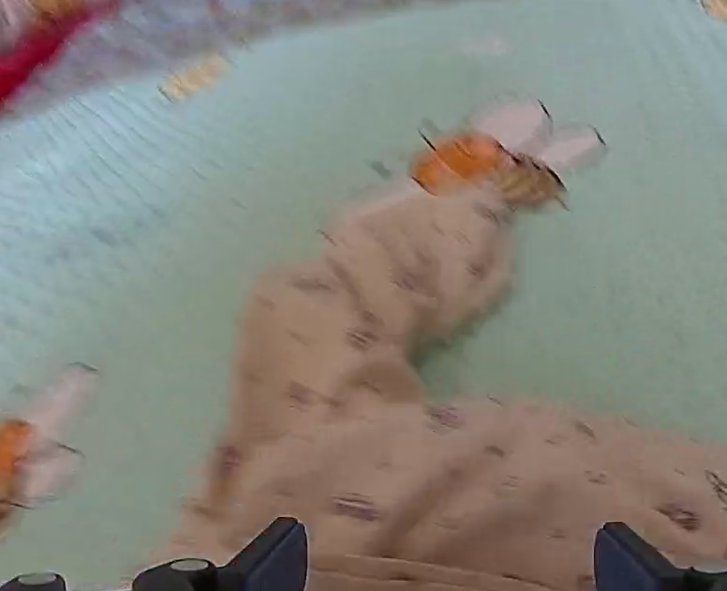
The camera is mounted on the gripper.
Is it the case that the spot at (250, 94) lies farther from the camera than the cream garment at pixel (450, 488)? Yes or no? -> yes
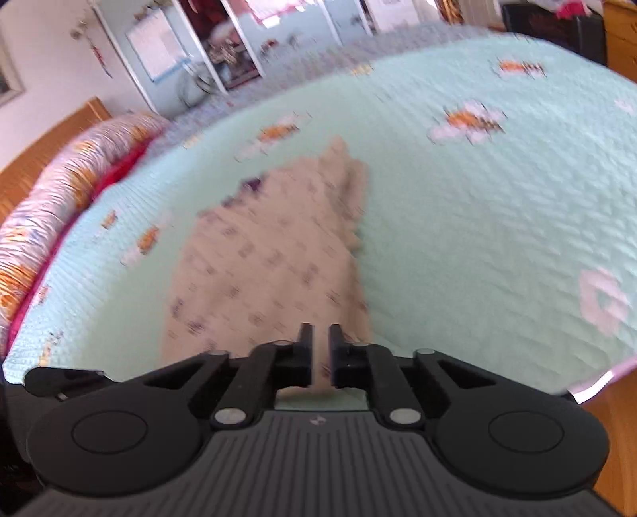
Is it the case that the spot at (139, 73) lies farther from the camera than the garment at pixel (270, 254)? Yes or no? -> yes
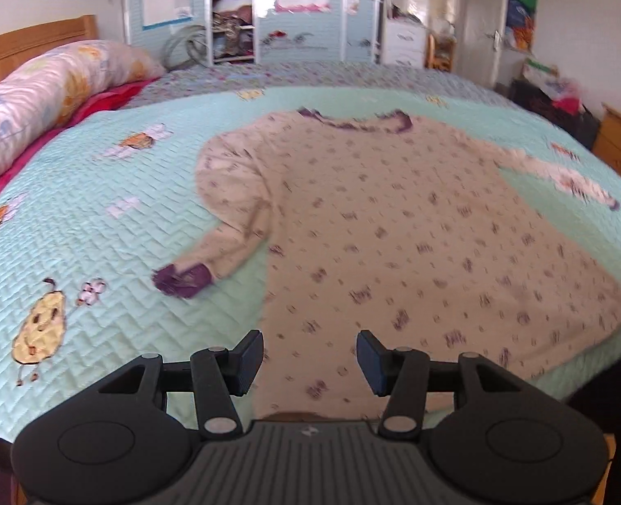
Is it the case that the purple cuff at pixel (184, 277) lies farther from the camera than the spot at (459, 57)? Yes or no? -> no
